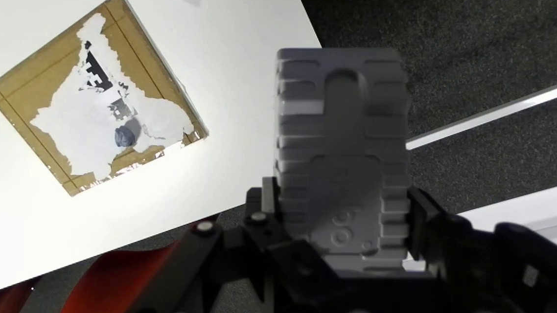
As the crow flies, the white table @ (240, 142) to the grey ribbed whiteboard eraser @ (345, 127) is 35 centimetres.
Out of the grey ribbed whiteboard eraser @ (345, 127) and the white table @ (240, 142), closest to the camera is the grey ribbed whiteboard eraser.
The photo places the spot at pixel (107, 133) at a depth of 50 centimetres.
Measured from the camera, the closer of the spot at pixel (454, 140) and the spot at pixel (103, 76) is the spot at pixel (103, 76).
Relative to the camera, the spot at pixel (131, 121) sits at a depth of 48 centimetres.
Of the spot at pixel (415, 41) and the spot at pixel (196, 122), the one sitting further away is the spot at pixel (415, 41).
